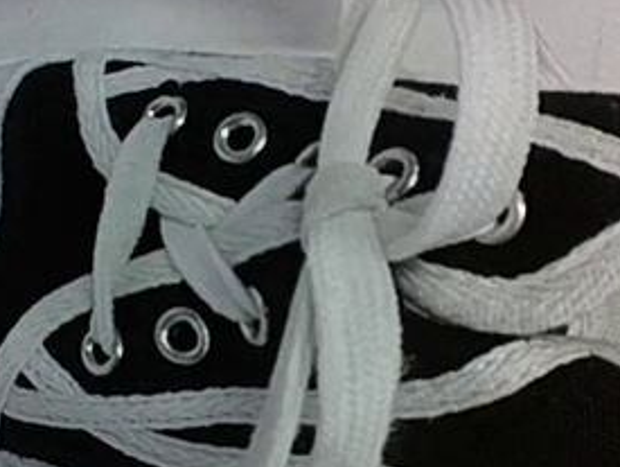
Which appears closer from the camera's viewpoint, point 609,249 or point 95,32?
point 609,249

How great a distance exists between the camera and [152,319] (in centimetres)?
11.3

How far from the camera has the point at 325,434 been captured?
81mm

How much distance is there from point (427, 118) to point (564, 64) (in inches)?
3.54

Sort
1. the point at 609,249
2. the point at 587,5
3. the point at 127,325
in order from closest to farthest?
the point at 609,249 < the point at 127,325 < the point at 587,5

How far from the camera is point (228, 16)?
7.61 inches

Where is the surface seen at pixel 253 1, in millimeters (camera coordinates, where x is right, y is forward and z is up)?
(-14, 194, 61)

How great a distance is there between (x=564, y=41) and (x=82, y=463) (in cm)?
14.6

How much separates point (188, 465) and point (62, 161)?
0.060 metres

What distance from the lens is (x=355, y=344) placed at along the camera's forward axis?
0.272 ft

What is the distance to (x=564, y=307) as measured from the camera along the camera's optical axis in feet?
0.301

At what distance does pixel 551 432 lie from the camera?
0.096 meters

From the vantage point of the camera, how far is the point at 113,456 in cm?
11.9

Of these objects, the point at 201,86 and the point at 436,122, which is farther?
the point at 201,86

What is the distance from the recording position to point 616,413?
9.3cm

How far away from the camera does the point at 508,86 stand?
0.084 metres

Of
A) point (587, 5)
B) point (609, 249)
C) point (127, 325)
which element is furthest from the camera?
point (587, 5)

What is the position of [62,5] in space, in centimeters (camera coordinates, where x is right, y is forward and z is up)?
(-6.8, 20.2, 6.5)

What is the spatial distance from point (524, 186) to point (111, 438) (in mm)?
75

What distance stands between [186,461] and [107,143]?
0.056m

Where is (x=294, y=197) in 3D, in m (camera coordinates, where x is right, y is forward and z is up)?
(-0.002, 0.113, 0.005)

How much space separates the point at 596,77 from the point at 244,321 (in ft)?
0.376
